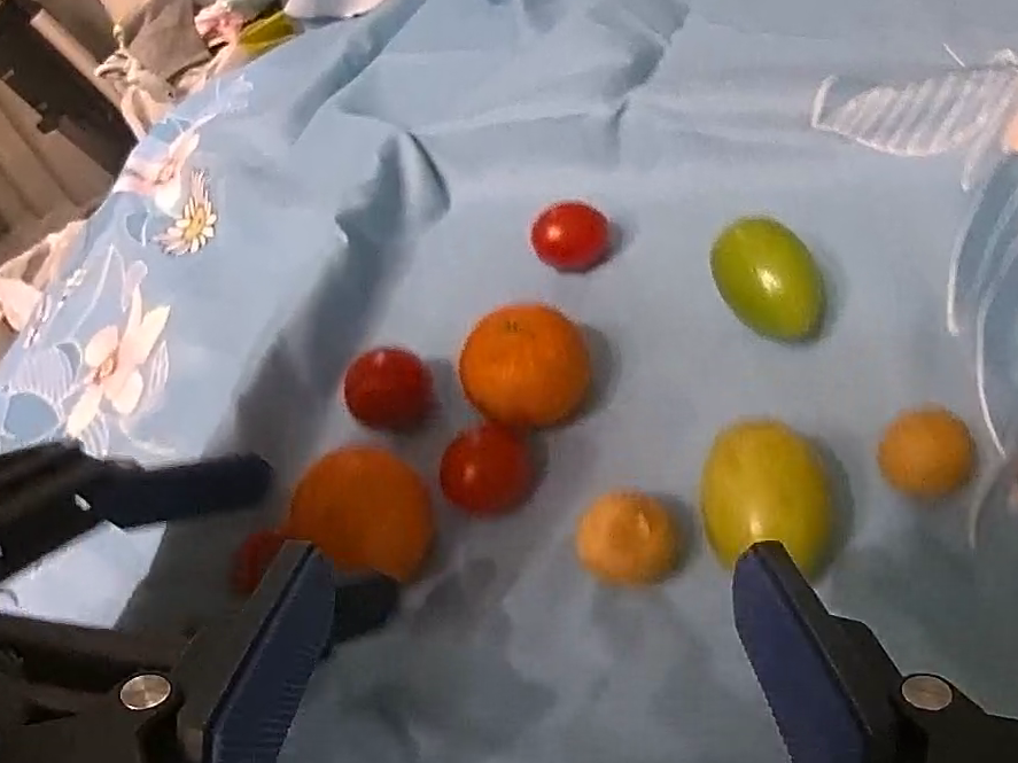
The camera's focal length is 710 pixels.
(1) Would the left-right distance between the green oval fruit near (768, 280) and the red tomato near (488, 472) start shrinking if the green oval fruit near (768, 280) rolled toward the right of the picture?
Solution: no
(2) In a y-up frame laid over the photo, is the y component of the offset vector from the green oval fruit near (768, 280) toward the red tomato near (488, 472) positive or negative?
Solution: negative
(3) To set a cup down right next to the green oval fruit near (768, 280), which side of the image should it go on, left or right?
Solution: right
